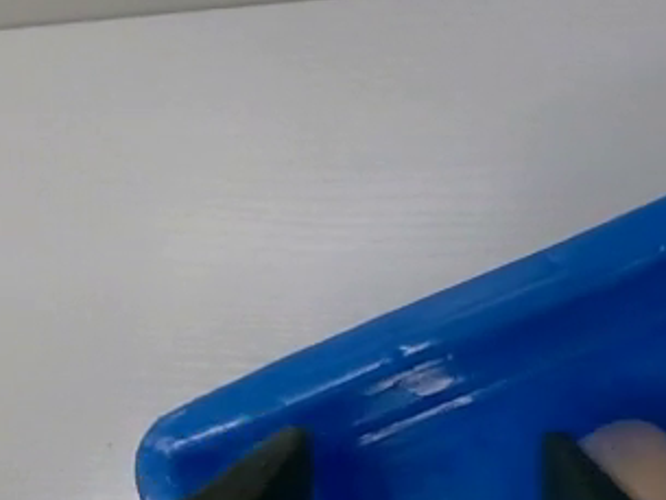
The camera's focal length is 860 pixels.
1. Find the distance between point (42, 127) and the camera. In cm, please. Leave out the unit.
33.6
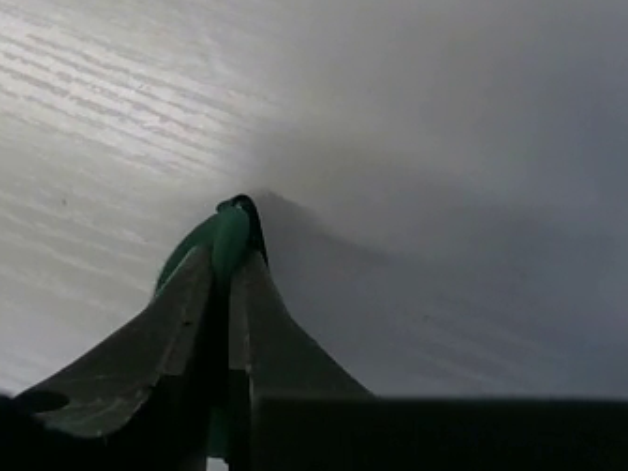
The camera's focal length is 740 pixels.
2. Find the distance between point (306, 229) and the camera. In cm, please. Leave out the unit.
16.6
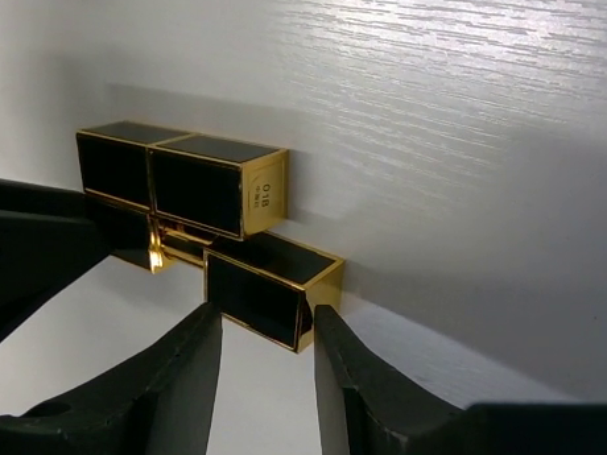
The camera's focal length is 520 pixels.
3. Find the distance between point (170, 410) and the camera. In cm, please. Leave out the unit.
9.0
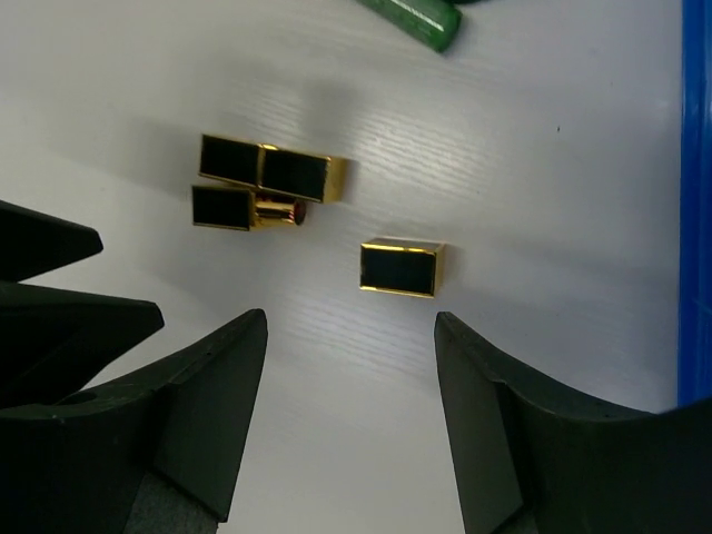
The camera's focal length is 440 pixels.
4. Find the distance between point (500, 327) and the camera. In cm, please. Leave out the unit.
21.6
